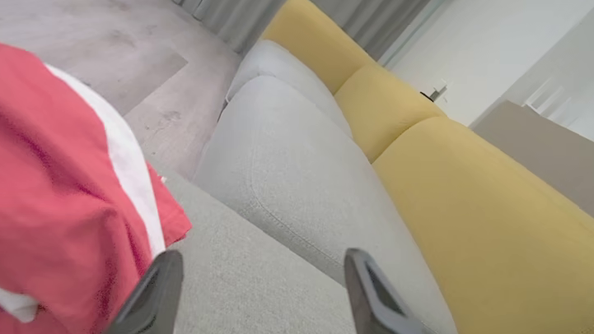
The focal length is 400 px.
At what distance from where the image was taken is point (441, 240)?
1.100m

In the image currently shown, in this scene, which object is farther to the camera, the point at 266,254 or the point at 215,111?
the point at 215,111

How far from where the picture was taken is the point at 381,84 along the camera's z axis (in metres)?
2.271

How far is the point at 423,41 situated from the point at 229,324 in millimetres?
3195

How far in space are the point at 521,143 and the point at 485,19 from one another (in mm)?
1246

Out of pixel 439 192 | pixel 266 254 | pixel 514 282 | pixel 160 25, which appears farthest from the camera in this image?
pixel 160 25

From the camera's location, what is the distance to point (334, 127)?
1.483 m

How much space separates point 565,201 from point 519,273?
0.257m

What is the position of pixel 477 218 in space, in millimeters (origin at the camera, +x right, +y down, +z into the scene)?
(462, 134, 1057)

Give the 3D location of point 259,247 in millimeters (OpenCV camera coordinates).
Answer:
(-38, 84, 411)

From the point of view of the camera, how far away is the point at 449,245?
1062 mm

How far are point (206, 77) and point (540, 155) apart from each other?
1.655 meters

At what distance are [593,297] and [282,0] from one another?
3.319m

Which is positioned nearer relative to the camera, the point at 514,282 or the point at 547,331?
the point at 547,331

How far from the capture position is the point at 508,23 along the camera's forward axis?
230.8 cm

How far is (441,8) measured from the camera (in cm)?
332.8

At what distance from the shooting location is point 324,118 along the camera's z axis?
57.30 inches

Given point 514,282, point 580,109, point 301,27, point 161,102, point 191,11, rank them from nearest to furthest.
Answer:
point 514,282 → point 161,102 → point 580,109 → point 301,27 → point 191,11

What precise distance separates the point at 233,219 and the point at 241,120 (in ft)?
2.122

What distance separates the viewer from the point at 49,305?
0.493 ft

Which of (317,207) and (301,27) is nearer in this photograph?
(317,207)

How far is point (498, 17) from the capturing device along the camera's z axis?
245.3cm

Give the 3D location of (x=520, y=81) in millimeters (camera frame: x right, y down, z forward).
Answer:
(975, -364, 1906)
